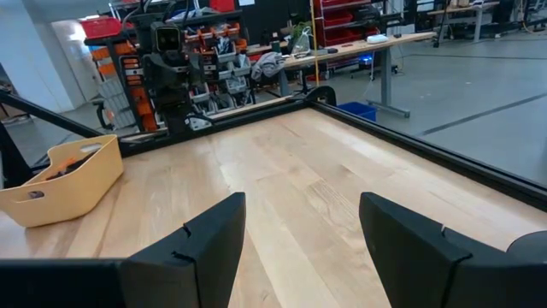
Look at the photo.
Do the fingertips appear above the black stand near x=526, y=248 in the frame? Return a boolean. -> True.
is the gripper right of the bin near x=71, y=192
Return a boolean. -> true
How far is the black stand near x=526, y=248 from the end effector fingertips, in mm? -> About 236 mm from the black stand near x=526, y=248.
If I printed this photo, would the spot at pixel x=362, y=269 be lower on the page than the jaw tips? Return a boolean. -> True.
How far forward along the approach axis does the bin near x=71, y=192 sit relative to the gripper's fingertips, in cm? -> Approx. 27.7 cm.
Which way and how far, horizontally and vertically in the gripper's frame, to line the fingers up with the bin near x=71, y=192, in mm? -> It's 323 mm left and 145 mm down.
